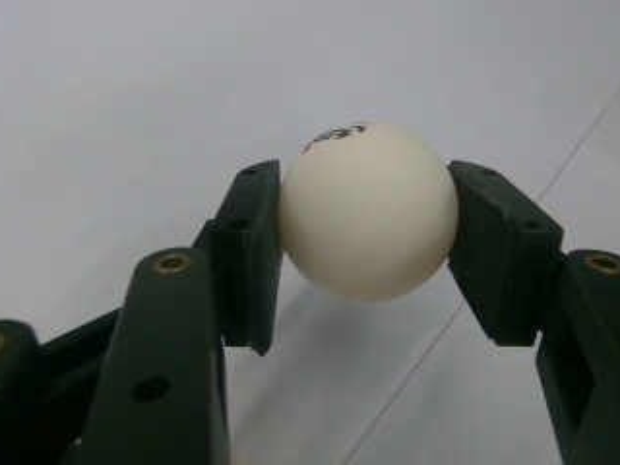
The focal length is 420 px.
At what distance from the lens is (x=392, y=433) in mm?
126

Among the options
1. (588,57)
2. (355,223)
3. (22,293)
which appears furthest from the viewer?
(588,57)

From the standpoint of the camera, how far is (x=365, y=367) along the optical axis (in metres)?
0.133

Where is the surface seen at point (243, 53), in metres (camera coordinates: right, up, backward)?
(-0.028, 0.075, -0.178)

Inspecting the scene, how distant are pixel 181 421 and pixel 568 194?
167 millimetres

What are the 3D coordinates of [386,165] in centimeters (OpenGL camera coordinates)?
(1.7, 1.5, -9.1)

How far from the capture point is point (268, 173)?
0.106 meters

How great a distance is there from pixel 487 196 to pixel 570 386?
0.040m

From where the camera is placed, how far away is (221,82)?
17.2 centimetres

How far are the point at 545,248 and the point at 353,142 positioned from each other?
1.81 inches

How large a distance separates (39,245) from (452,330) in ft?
0.460

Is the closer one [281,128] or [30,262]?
[30,262]

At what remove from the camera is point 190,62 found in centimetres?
17.4

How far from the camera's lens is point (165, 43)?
0.178m

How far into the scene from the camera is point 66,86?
16.8 cm

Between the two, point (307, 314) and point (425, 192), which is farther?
point (307, 314)

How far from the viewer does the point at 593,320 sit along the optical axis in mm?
61
